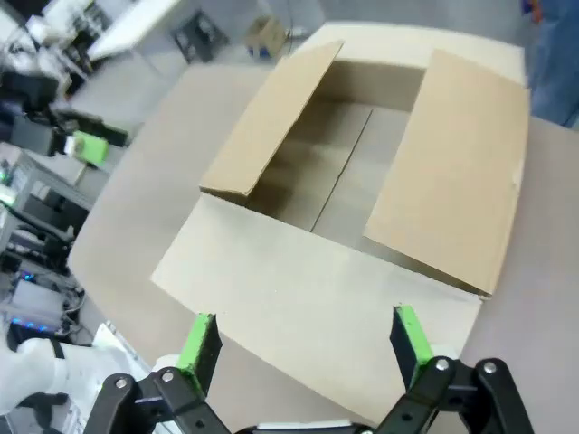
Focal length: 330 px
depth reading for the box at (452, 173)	27 centimetres
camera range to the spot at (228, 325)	34 centimetres
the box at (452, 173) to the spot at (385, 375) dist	19 centimetres
